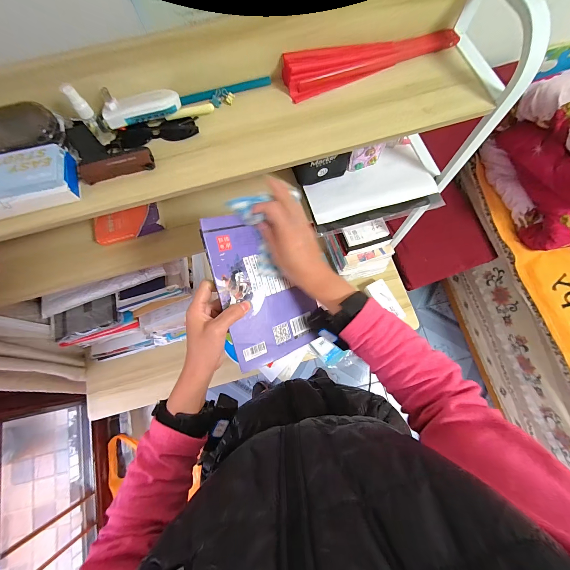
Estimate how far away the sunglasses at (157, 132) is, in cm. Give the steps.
Opposite edges: (106, 146), (199, 128)
Physical size ≈ 15.8 cm
Size in the image = √((199 - 106)² + (146 - 128)²) = 95 px
Focal length ≈ 270 px
Depth = focal length × physical size / size in the image = 270 × 15.8 / 95 = 44.9 cm
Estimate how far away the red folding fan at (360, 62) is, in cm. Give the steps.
Opposite edges: (284, 86), (452, 29)
Physical size ≈ 31.6 cm
Size in the image = √((452 - 284)² + (86 - 29)²) = 177 px
Depth = focal length × physical size / size in the image = 270 × 31.6 / 177 = 48.2 cm
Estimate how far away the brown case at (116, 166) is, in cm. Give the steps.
Opposite edges: (78, 176), (154, 157)
Physical size ≈ 12.4 cm
Size in the image = √((154 - 78)² + (176 - 157)²) = 78 px
Depth = focal length × physical size / size in the image = 270 × 12.4 / 78 = 42.9 cm
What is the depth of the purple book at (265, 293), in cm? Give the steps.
Opposite edges: (228, 214), (272, 363)
Physical size ≈ 21.9 cm
Size in the image = √((272 - 228)² + (363 - 214)²) = 155 px
Depth = focal length × physical size / size in the image = 270 × 21.9 / 155 = 38.1 cm
